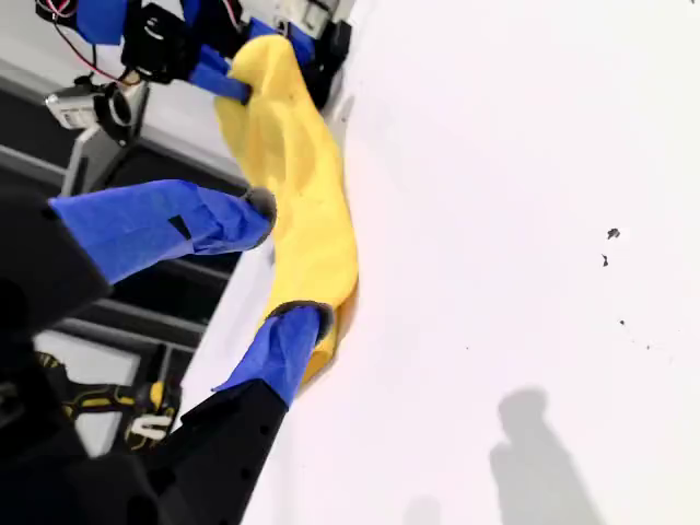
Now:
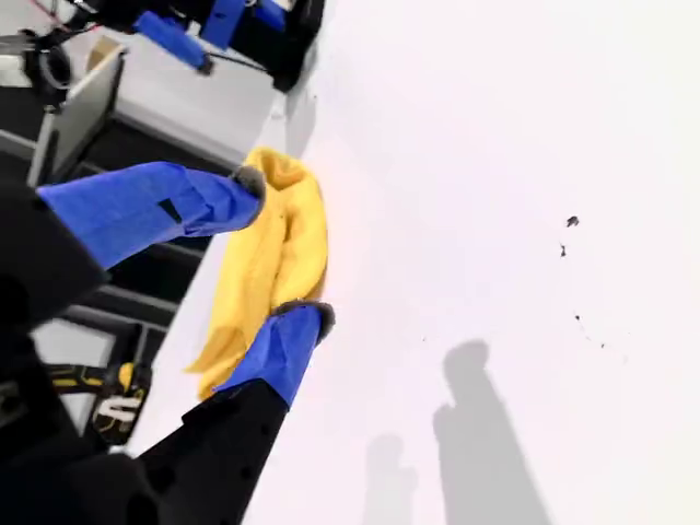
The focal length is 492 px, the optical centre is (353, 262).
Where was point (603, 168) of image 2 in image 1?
[640, 182]
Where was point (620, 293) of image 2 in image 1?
[663, 298]
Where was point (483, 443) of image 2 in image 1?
[533, 445]
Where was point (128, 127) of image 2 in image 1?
[153, 152]
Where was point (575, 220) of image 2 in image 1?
[616, 232]
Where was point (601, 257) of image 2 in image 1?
[642, 265]
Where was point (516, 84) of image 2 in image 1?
[550, 105]
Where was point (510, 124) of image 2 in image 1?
[545, 142]
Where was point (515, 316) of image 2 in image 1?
[560, 323]
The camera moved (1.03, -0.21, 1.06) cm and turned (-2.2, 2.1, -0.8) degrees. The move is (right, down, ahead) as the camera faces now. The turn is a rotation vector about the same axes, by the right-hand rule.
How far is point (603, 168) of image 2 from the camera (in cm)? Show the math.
Same point in image 1: (640, 182)
Lens distortion: small
With the camera's turn undone = (640, 182) rotated by (2.2, -2.1, 0.8) degrees = (619, 168)
Shift in x = 619 - 603 = 16 px
Pixels from centre = 619 - 353 = 266 px
Depth = (focal length × move right - pixels from centre × move ahead) / shift = (492 × 1.03 - 266 × 1.06) / 16 = (506.76 - 281.96) / 16 = 224.8 / 16 = 14.1 cm
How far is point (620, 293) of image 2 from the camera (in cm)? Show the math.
Same point in image 1: (663, 298)
Lens distortion: small
With the camera's turn undone = (663, 298) rotated by (2.2, -2.1, 0.8) degrees = (637, 283)
Shift in x = 637 - 620 = 17 px
Pixels from centre = 637 - 353 = 284 px
Depth = (focal length × move right - pixels from centre × move ahead) / shift = (492 × 1.03 - 284 × 1.06) / 17 = (506.76 - 301.04) / 17 = 205.72 / 17 = 12.1 cm
